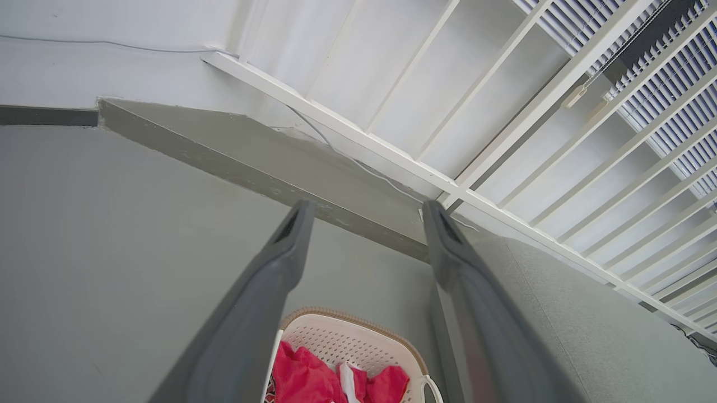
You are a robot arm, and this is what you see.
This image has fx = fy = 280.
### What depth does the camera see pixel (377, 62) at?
93.1 centimeters

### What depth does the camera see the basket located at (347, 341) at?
50.0 centimeters

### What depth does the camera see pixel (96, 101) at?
60.2 centimeters

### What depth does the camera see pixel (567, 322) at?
48.2 centimeters

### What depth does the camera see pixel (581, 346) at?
44.6 centimeters

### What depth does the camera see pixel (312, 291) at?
63.8 centimeters

